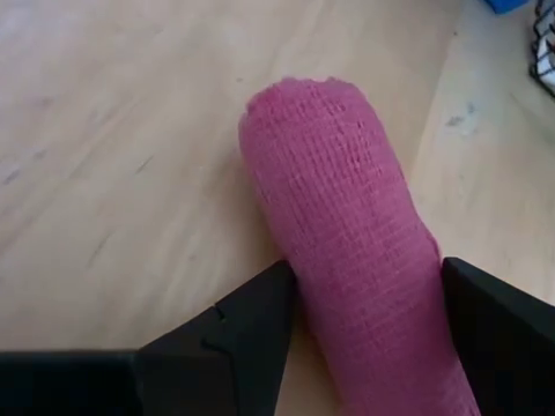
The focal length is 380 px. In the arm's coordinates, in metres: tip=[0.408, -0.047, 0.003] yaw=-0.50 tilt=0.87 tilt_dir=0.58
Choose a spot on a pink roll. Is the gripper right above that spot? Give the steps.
Pink roll: pixel (353, 236)
Where the gripper would land: (367, 274)
Gap right in the image ≈ -0.013 m
Gap up in the image ≈ 0.005 m
Image right, in the arm's axes = (cos(yaw), sin(yaw)) = (cos(-0.50), sin(-0.50)) = (0.878, -0.479)
Image up, in the arm's axes = (-sin(yaw), cos(yaw)) = (0.479, 0.878)
Move = gap right × image right + gap up × image up = -0.013 × (0.878, -0.479) + 0.005 × (0.479, 0.878) = (-0.009, 0.011) m
Goal = tip + move = (0.408, -0.047) + (-0.009, 0.011) = (0.399, -0.036) m
Distance to move = √((-0.009)² + 0.011²) = 0.014 m
Lined up (within 0.02 m)? 0.014 < 0.02, so yes
